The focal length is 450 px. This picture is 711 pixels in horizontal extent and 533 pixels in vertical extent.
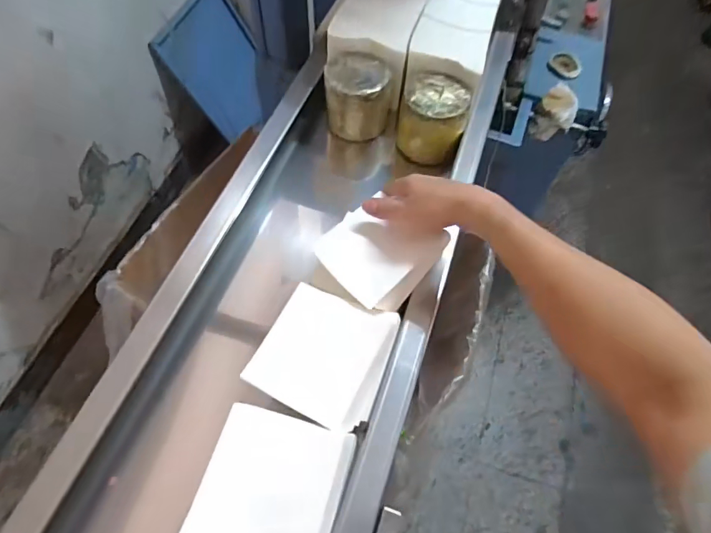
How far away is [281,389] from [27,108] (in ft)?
3.69

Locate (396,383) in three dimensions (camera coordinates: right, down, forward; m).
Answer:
(0.043, 0.124, 0.474)

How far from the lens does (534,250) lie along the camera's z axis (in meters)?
0.39

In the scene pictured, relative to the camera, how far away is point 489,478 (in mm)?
1334

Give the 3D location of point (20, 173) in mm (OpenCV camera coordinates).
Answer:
(-849, -236, 1142)

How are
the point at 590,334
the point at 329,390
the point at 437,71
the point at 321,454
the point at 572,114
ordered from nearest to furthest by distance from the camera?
the point at 590,334 → the point at 321,454 → the point at 329,390 → the point at 437,71 → the point at 572,114

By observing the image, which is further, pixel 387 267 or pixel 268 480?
pixel 387 267

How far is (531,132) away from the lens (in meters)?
1.00

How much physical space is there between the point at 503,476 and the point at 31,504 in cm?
125.7

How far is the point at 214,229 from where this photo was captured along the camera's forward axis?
56.3 centimetres

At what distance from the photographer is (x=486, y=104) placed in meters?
0.72

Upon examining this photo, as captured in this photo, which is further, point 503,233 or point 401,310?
point 401,310

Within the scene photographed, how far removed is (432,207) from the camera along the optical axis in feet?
1.43

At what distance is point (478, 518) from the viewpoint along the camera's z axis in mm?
1284

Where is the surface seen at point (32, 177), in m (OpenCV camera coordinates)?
(-0.841, -0.233, 1.174)

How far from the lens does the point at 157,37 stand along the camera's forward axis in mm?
1443

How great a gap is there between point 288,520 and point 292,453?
51mm

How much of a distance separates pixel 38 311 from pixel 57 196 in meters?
0.34

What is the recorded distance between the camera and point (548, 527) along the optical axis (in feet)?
4.20

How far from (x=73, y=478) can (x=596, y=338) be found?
47.8cm

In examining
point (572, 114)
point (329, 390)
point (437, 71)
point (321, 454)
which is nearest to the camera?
point (321, 454)

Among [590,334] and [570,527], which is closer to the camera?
[590,334]

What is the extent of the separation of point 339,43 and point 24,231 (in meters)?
1.04
